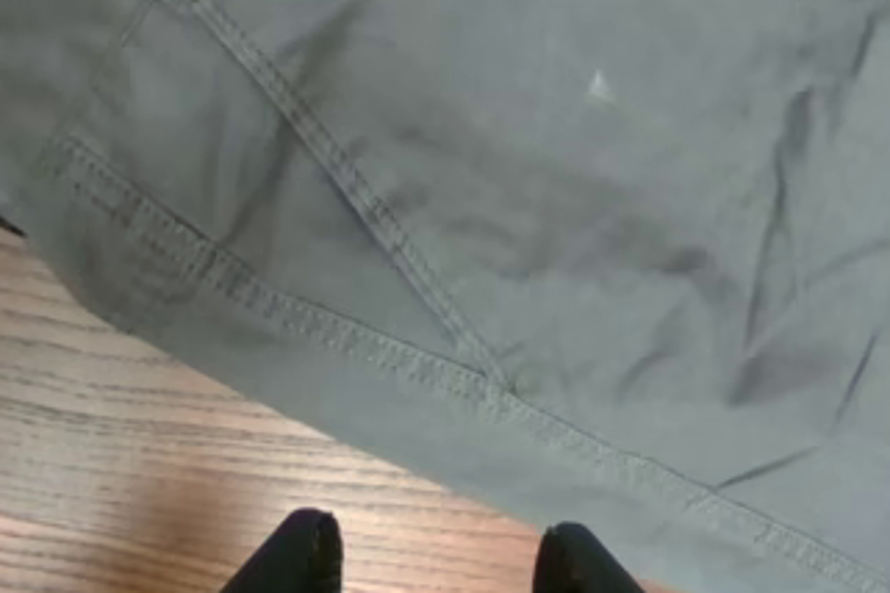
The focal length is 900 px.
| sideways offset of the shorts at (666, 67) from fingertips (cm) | right: 6 |
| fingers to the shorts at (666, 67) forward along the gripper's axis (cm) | 18 |
